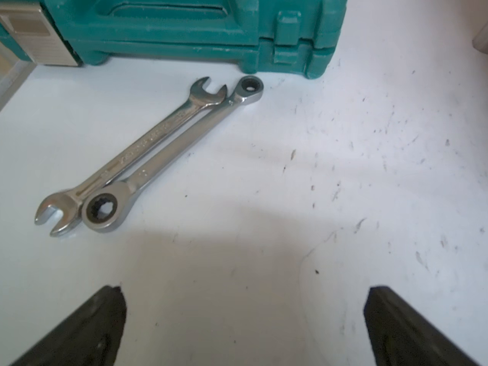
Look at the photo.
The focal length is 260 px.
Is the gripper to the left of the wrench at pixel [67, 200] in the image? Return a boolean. False
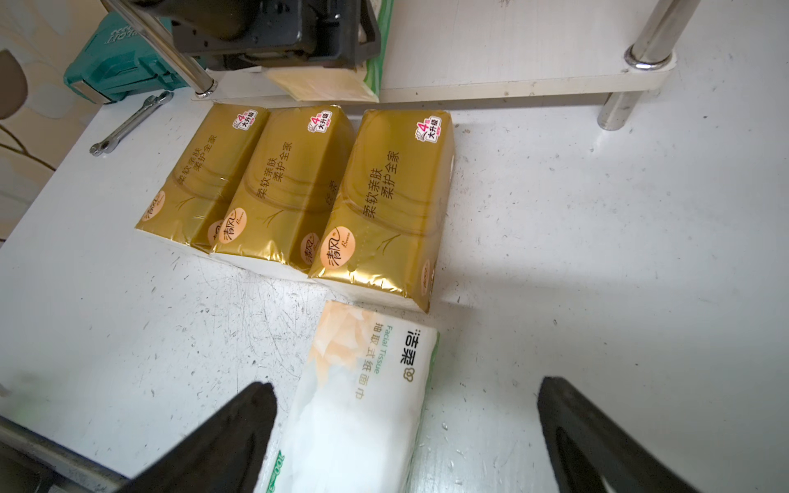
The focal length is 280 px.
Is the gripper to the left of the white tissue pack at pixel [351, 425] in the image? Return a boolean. False
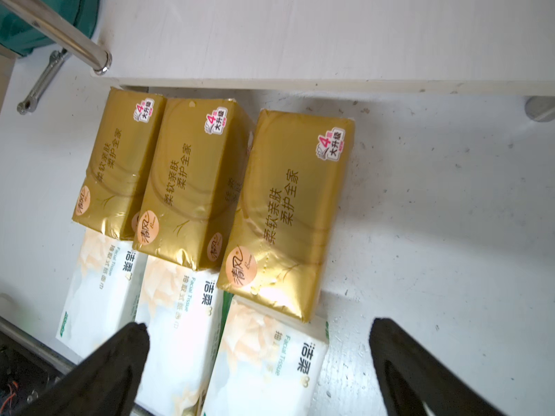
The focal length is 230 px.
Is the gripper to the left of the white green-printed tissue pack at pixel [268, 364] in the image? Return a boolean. True
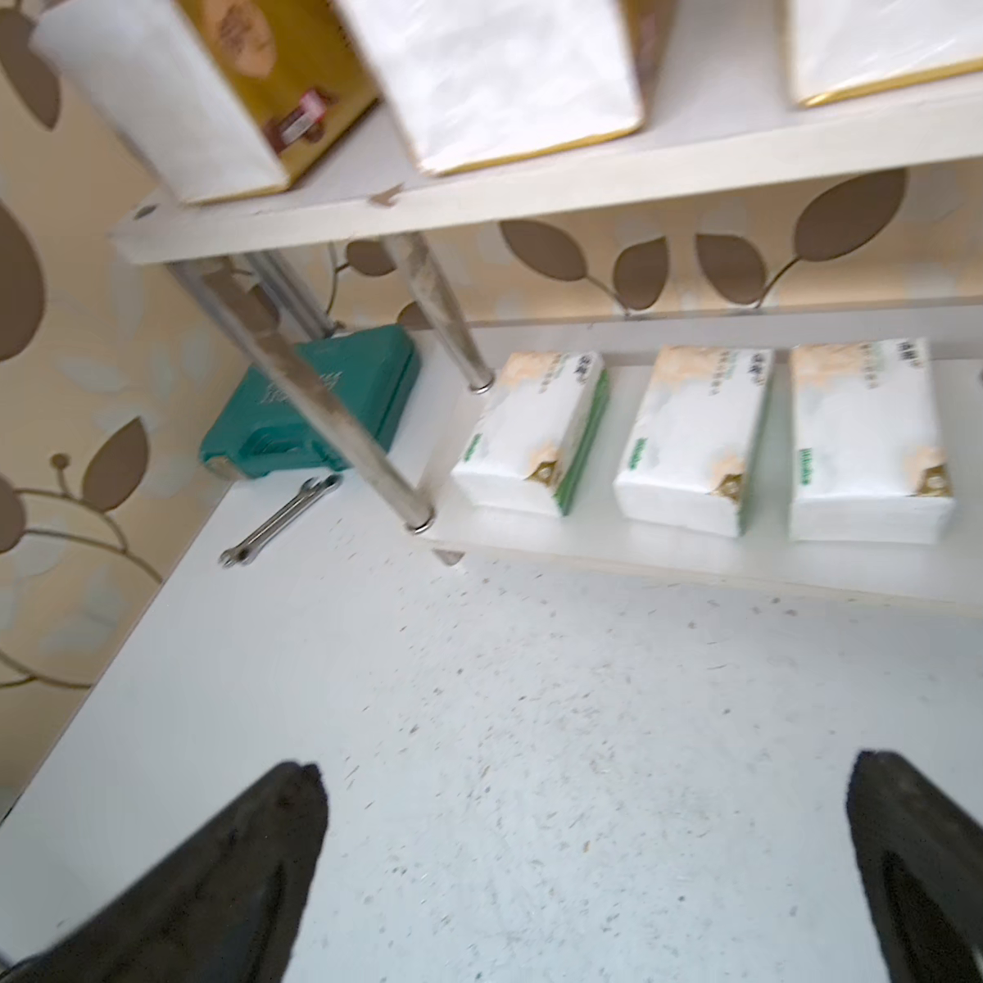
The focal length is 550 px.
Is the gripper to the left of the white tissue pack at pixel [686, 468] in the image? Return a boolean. True
